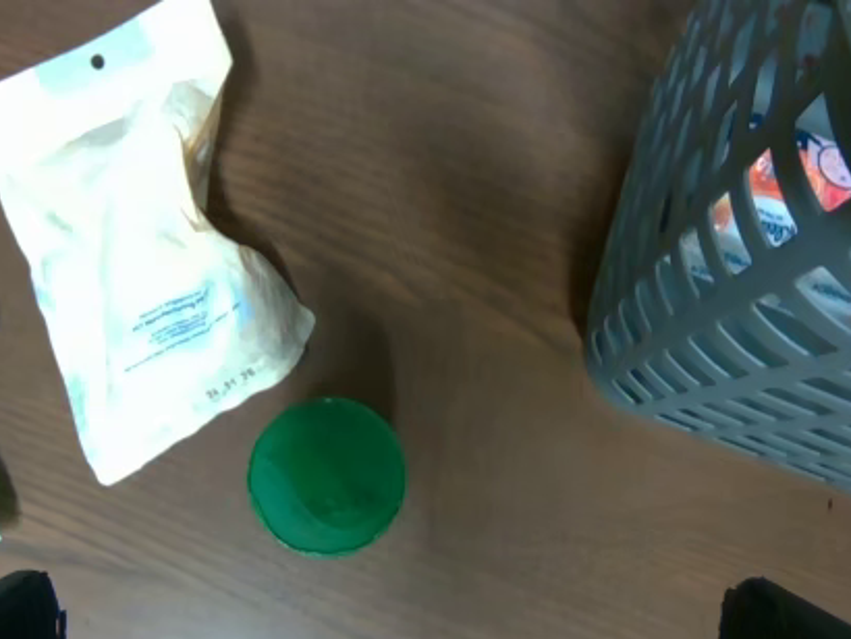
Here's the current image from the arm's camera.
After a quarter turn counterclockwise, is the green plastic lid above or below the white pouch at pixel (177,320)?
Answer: above
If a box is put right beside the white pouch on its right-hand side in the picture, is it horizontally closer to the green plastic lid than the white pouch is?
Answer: yes
